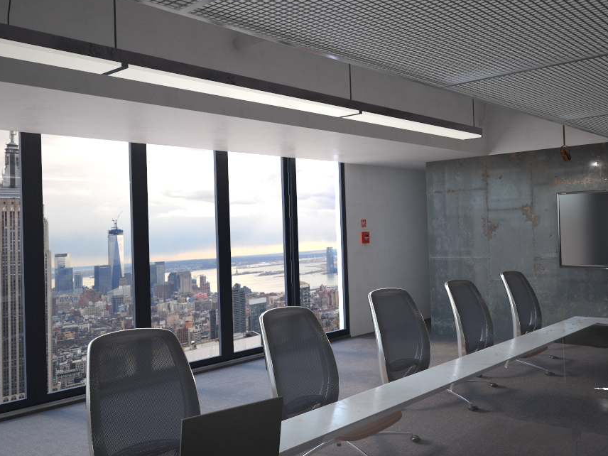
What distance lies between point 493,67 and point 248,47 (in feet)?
9.49

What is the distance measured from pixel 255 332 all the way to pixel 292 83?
350 centimetres

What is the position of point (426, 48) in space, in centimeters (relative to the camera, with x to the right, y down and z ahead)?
(51, -74, 258)

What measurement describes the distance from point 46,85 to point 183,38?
121cm

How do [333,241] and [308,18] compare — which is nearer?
[308,18]

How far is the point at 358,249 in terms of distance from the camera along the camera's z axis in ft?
31.0

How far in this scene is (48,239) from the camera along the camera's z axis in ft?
19.9

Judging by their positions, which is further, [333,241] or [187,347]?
[333,241]

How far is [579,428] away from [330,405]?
3.58 ft

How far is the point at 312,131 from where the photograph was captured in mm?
6123

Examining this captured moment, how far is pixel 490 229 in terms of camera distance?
8624 mm

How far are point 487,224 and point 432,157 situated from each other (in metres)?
1.21

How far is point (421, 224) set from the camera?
10773 millimetres

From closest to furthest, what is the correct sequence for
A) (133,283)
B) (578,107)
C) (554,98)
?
(554,98) < (578,107) < (133,283)

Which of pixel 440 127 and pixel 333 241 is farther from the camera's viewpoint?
pixel 333 241

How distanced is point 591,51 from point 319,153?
17.2ft

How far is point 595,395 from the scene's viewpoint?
297 cm

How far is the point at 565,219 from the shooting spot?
7.81m

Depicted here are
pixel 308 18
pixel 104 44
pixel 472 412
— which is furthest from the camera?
pixel 104 44

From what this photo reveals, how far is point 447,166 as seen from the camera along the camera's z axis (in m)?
9.06

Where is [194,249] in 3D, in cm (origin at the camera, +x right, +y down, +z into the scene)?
(-126, 25, 732)

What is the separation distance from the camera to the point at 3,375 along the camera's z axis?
18.8 ft

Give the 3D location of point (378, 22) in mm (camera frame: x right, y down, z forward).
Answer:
(268, -736, 2238)
